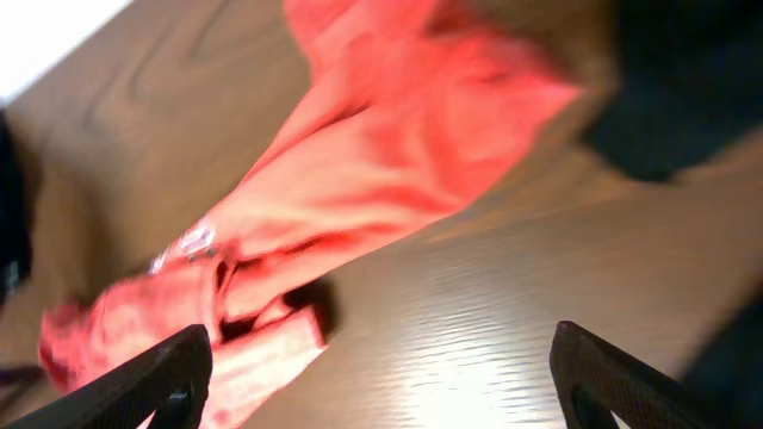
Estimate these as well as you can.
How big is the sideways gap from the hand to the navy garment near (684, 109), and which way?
Right: 16.8 centimetres.
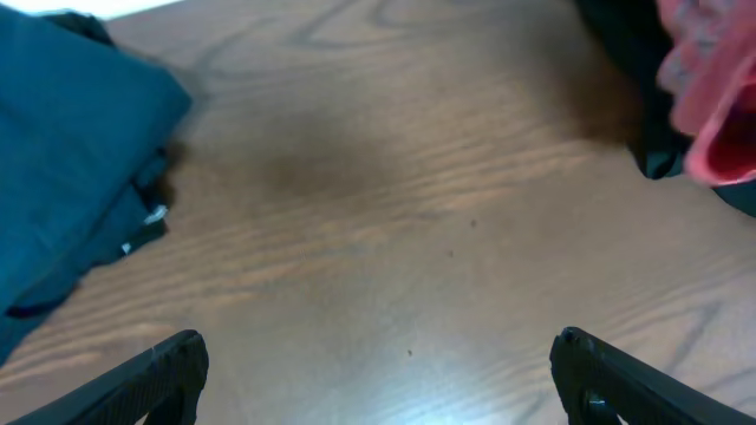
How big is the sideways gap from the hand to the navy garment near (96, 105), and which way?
Left: 22.0 centimetres.
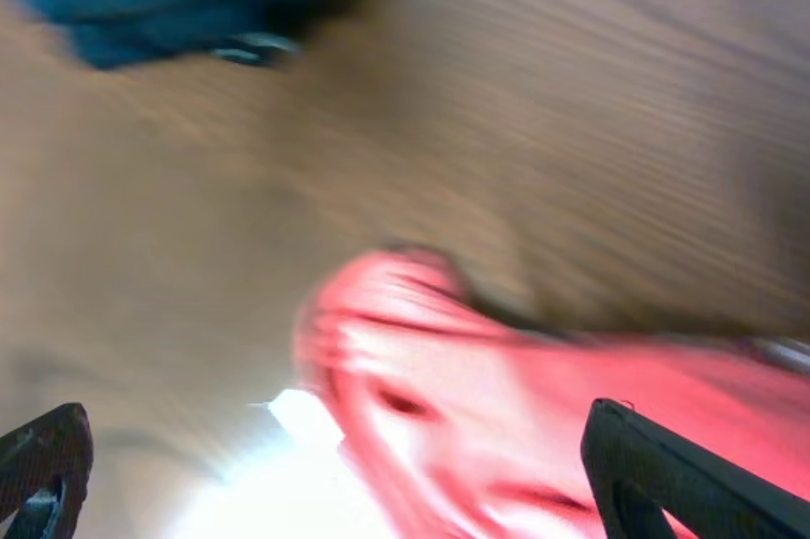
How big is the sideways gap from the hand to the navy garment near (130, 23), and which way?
Left: 15.3 centimetres.
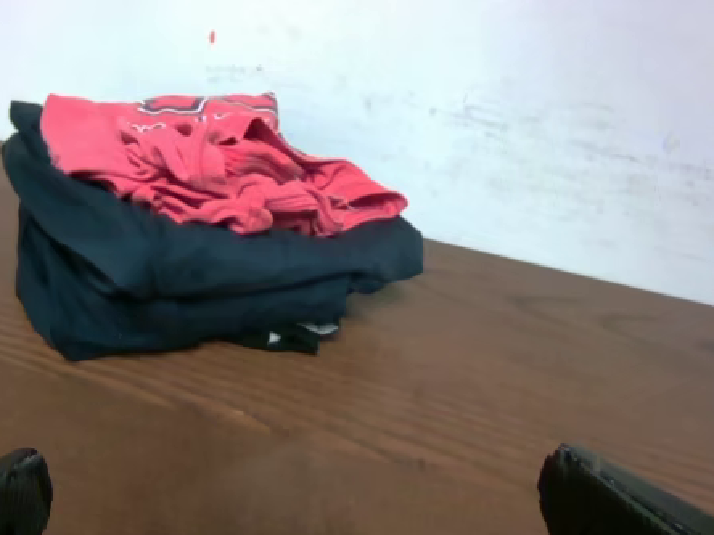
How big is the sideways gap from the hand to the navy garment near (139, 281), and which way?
Left: 9.0 centimetres.
